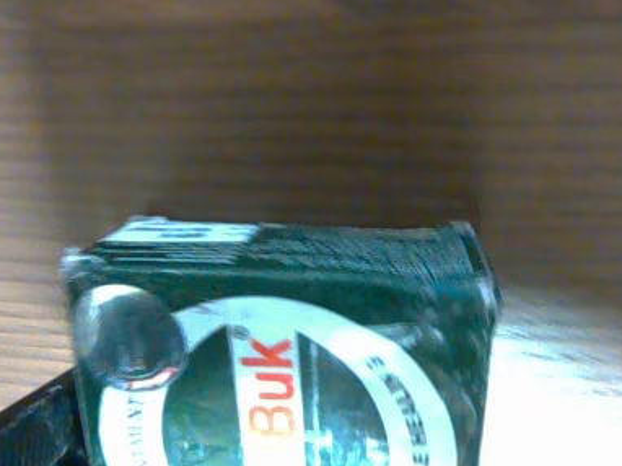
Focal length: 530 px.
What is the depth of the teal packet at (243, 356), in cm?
7.6
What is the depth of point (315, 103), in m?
0.09
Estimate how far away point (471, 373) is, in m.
0.07
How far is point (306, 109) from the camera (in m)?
0.09
